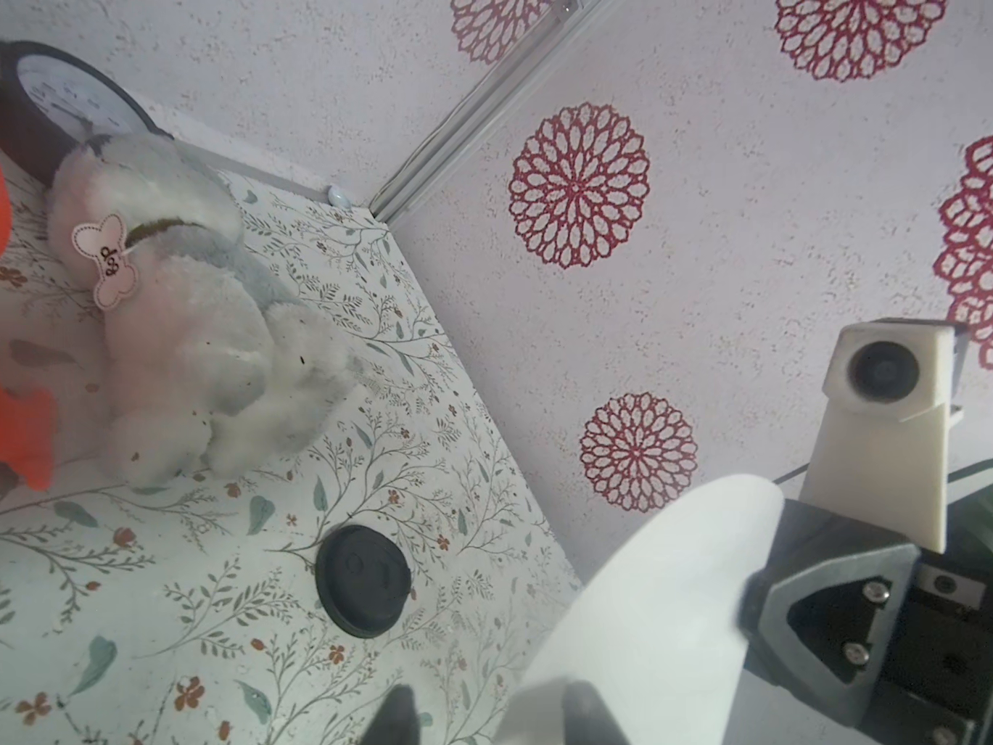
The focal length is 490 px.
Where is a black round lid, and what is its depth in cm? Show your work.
Pixel: (360, 566)
Opposite edges: (343, 629), (378, 532)
Apparent size = √((378 - 343)² + (629 - 532)²) = 103 px
Physical size ≈ 8.2 cm
Depth = focal length × physical size / apparent size = 490 × 8.2 / 103 = 39.0 cm
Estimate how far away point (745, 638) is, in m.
0.141
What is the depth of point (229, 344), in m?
0.265
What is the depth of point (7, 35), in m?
0.378
